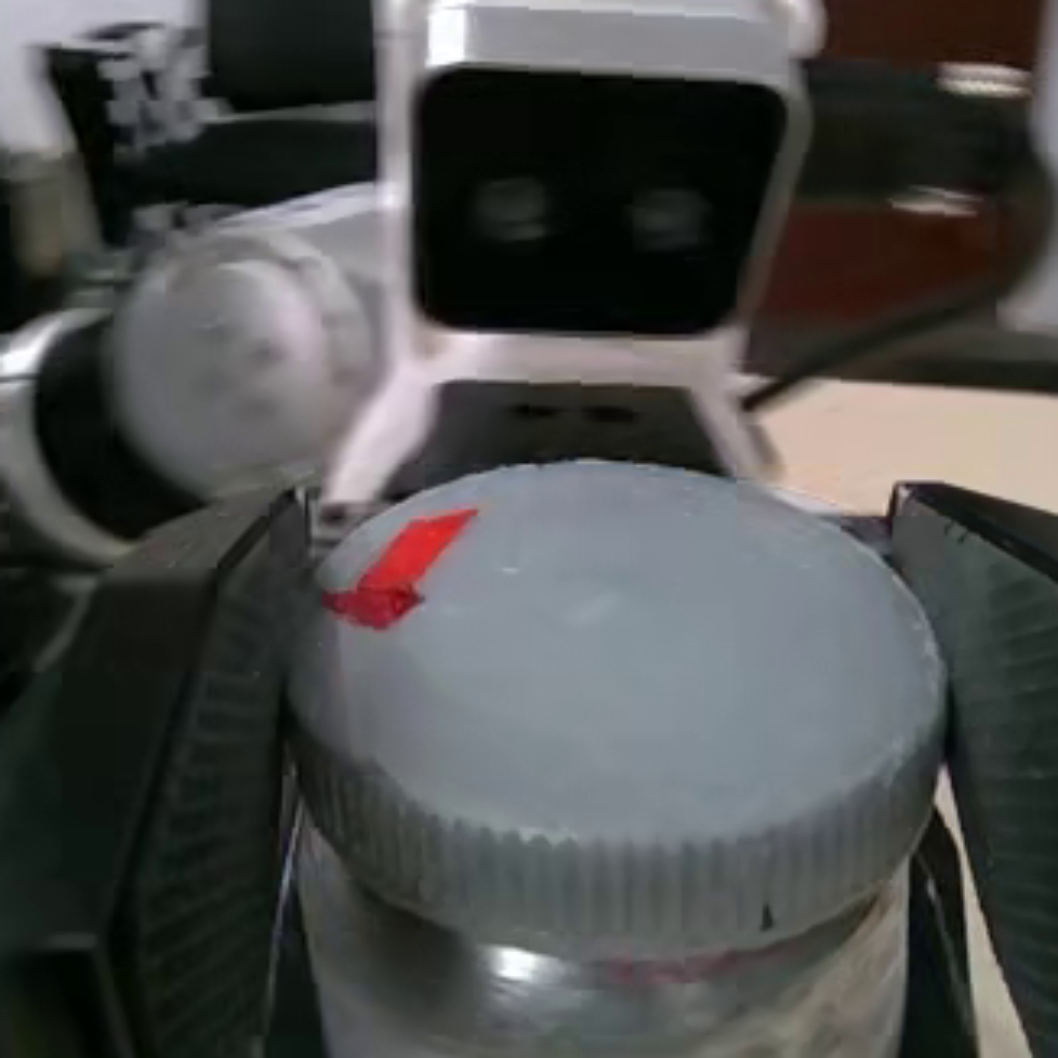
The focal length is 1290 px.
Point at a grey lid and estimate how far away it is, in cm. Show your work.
Pixel: (640, 735)
Edge pixels: (297, 673), (939, 748)
Size in the image = √((939 - 297)² + (748 - 673)²) = 646 px
Actual size ≈ 4.1 cm
Distance from the camera = focal length × actual size / size in the image = 1290 × 4.1 / 646 = 8.2 cm
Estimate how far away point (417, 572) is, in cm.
9.6
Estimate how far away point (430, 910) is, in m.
0.078
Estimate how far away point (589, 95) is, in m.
0.141
